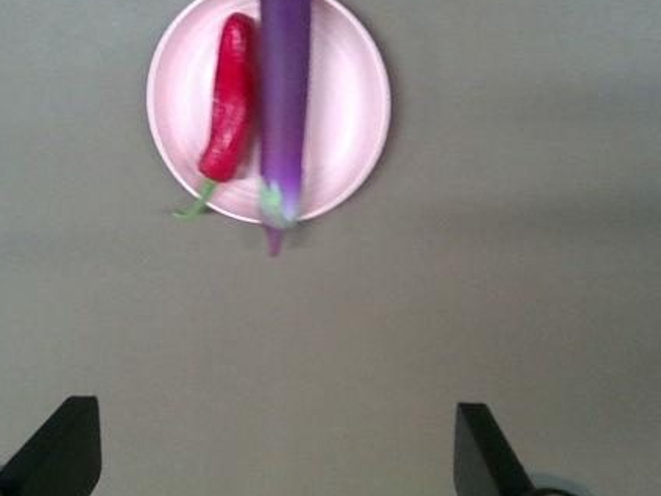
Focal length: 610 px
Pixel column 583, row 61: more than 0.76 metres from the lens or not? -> No.
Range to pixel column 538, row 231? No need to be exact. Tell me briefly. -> That's 0.52 metres.
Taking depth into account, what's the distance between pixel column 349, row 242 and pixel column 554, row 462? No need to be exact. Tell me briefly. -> Roughly 0.29 metres.
